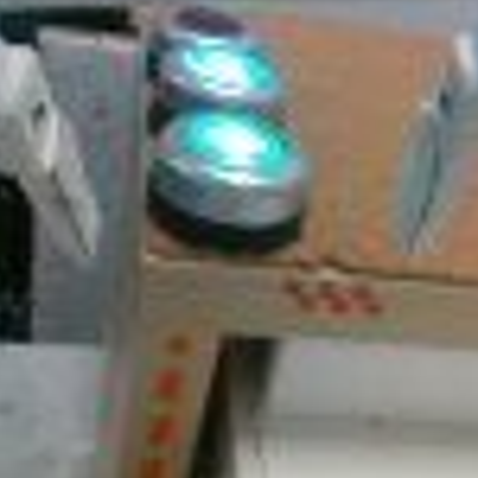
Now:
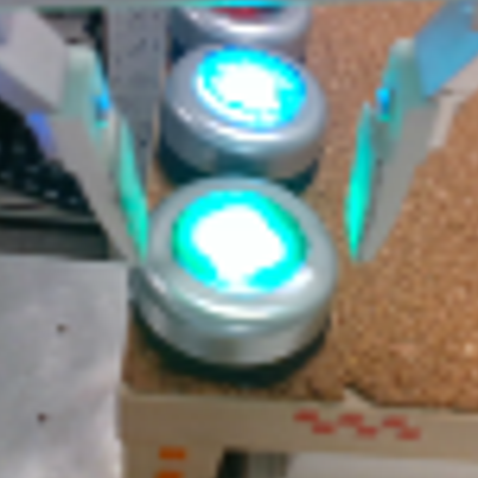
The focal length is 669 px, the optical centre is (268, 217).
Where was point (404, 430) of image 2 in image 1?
[370, 302]
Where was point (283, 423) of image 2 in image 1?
[274, 296]
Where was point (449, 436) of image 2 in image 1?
[404, 307]
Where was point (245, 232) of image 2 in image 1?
[239, 135]
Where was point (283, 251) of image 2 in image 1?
[269, 147]
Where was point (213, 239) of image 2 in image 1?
[216, 137]
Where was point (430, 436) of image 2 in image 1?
[389, 308]
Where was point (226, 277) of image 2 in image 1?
[229, 157]
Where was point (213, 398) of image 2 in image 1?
[219, 265]
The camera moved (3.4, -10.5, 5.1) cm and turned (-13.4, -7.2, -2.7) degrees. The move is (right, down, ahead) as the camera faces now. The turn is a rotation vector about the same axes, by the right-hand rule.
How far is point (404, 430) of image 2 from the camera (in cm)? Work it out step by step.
Match in image 1: (370, 302)
Lens distortion: small
Without the rotation = (370, 302) rotated by (13.4, 7.2, 2.7) degrees = (458, 152)
Parallax in y = 152 − 430 = -278 px
Pixels from centre = 152 − 217 = -65 px
Depth = (focal length × move down − pixels from centre × move ahead) / parallax = (669 × (-10.5) − (-65) × 5.1) / (-278) = (-7024.5 − (-331.5)) / (-278) = -6693 / (-278) = 24.1 cm
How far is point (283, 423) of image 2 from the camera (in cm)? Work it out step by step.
Match in image 1: (274, 296)
Lens distortion: small
Without the rotation = (274, 296) rotated by (13.4, 7.2, 2.7) degrees = (359, 141)
Parallax in y = 141 − 423 = -282 px
Pixels from centre = 141 − 217 = -76 px
Depth = (focal length × move down − pixels from centre × move ahead) / parallax = (669 × (-10.5) − (-76) × 5.1) / (-282) = (-7024.5 − (-387.6)) / (-282) = -6636.9 / (-282) = 23.5 cm
